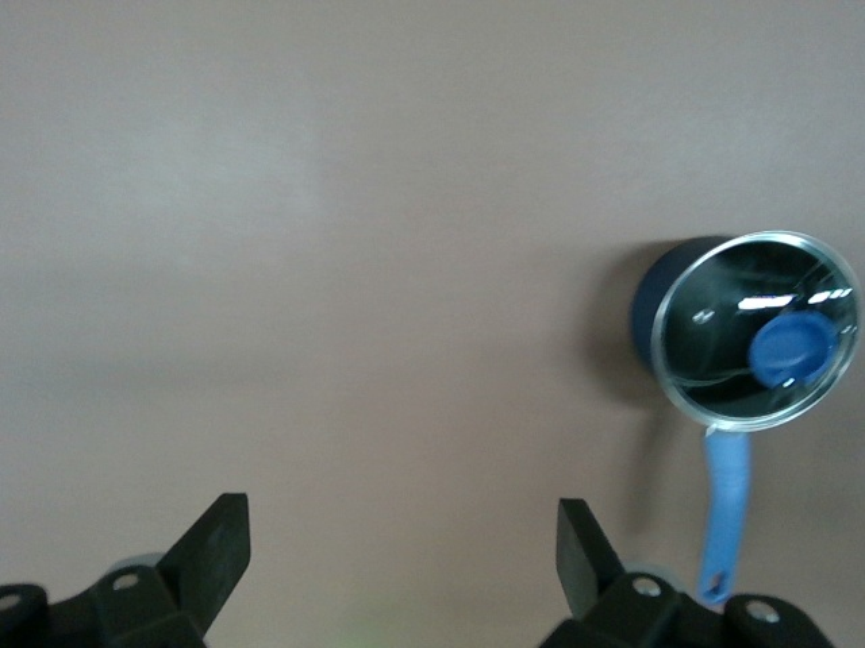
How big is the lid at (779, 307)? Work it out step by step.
True size ≈ 17.0 cm
Endpoints: (680, 407), (834, 253)
Size in pixels = sqrt((834 - 680)^2 + (407 - 253)^2) = 218 px
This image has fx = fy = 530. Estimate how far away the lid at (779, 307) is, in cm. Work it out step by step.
Distance = focal length * true size / size in pixels = 530 * 17.0 / 218 = 41.3 cm
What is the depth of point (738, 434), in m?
0.463
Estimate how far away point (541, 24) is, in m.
0.465
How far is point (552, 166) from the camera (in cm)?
49.3
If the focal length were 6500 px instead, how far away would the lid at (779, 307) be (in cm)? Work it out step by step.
Distance = focal length * true size / size in pixels = 6500 * 17.0 / 218 = 506.9 cm
